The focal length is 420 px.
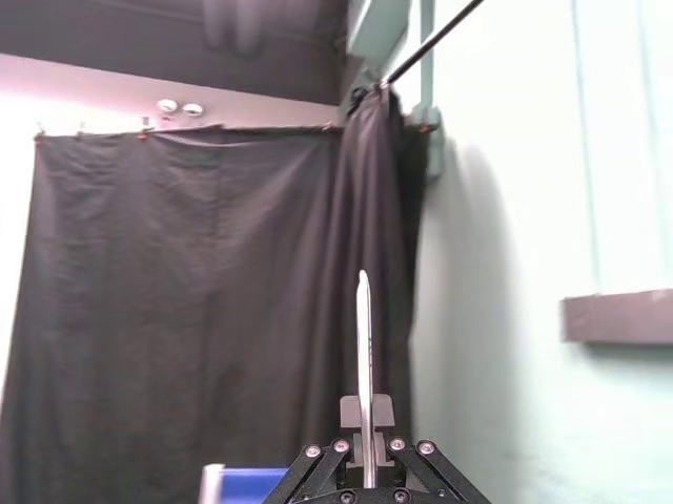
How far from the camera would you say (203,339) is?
130.4 cm

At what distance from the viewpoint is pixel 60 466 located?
49.10 inches

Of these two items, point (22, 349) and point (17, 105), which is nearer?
point (22, 349)

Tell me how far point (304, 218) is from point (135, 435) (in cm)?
85.5

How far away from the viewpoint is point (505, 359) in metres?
1.04

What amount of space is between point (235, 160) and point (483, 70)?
0.84 m

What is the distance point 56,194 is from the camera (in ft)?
4.76

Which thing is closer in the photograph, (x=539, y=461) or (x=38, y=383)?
(x=539, y=461)

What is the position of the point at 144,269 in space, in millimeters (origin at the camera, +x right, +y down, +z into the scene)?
(-647, 35, 1360)

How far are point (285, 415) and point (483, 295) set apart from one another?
67.9 cm

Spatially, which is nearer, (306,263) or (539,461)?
(539,461)

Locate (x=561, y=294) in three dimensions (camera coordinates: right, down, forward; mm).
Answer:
(469, 77, 877)

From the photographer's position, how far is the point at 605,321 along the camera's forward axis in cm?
72.1

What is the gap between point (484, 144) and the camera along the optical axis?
3.923ft

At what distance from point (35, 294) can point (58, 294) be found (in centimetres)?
7.2

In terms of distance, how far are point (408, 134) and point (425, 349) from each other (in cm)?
73.4

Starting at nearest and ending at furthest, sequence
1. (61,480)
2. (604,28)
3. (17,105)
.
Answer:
(604,28), (61,480), (17,105)

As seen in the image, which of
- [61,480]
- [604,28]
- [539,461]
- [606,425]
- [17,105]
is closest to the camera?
[606,425]

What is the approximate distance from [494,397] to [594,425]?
0.31 meters

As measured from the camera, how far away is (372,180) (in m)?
1.12

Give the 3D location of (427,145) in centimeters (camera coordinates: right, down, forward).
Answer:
(28.9, -37.8, 137.7)

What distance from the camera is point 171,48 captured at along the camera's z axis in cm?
255.7

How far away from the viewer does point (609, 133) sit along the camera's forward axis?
787mm
